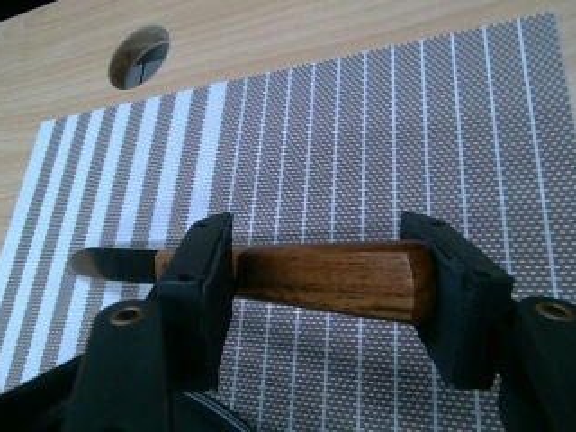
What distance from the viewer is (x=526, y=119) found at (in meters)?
0.15

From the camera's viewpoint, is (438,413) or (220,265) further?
(438,413)

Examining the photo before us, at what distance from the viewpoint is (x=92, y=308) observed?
0.653 ft

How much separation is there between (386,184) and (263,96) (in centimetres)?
8.2

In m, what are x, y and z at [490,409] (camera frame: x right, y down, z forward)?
(0.065, 0.062, 0.125)

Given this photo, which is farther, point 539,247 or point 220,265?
point 539,247

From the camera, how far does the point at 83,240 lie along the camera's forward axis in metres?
0.22

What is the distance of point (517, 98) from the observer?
15.4 cm

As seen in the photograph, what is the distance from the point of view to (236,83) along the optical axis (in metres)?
0.21

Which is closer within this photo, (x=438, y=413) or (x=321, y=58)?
(x=438, y=413)

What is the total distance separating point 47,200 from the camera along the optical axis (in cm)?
24.0

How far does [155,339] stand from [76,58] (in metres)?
0.29

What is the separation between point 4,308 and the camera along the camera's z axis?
8.81 inches

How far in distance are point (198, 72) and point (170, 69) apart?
0.077 feet

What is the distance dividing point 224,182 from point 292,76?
0.212 ft

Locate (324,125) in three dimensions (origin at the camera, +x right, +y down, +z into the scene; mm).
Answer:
(17, -42, 183)

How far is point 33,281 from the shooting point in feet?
0.73

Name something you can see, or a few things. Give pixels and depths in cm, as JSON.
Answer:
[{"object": "knife", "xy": [299, 274], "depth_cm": 9.5}]
